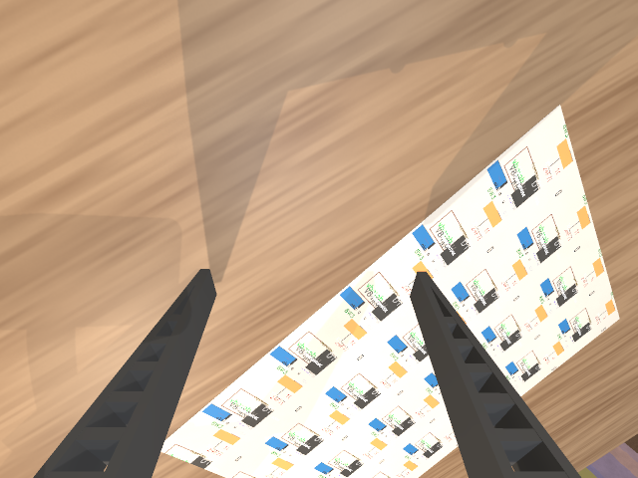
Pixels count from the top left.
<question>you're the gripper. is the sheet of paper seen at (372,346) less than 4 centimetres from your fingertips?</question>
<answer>nope</answer>
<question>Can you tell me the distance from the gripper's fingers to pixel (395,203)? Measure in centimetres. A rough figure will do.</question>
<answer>6 centimetres</answer>
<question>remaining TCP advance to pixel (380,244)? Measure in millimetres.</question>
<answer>29 millimetres</answer>
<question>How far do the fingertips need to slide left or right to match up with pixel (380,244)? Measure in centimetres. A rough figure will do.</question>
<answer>4 centimetres to the right</answer>
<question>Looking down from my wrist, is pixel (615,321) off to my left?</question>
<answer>nope</answer>
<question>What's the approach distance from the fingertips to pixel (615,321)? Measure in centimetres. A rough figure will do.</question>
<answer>6 centimetres</answer>
